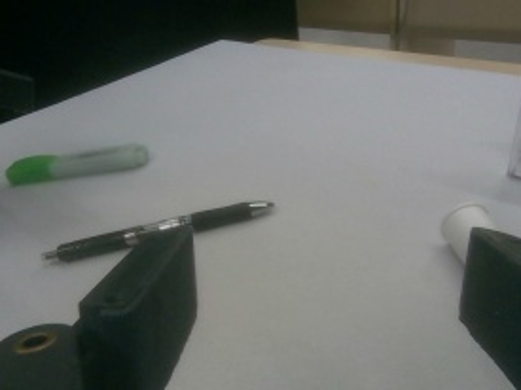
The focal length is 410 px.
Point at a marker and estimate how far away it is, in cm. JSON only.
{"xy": [76, 163], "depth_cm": 35.0}
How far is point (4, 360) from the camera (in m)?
0.06
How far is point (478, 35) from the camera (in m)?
1.59
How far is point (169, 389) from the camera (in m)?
0.18
